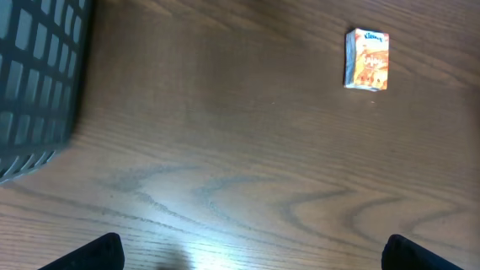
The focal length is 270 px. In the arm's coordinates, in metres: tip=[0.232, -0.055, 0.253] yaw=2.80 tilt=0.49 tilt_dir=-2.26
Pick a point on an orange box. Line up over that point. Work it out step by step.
Orange box: pixel (367, 58)
Where the gripper would land: (213, 177)
Gap right in the image ≈ 0.196 m
Gap up in the image ≈ 0.158 m
Image right, in the arm's axes = (cos(yaw), sin(yaw)) = (cos(2.80), sin(2.80)) = (-0.942, 0.335)
Image up, in the arm's axes = (-sin(yaw), cos(yaw)) = (-0.335, -0.942)
Move = gap right × image right + gap up × image up = 0.196 × (-0.942, 0.335) + 0.158 × (-0.335, -0.942) = (-0.238, -0.083) m
Target = tip + move = (0.232, -0.055) + (-0.238, -0.083) = (-0.006, -0.138) m
Length of the move = √((-0.238)² + (-0.083)²) = 0.252 m
Lined up to begin with (within 0.02 m)? 0.252 ≥ 0.02, so no
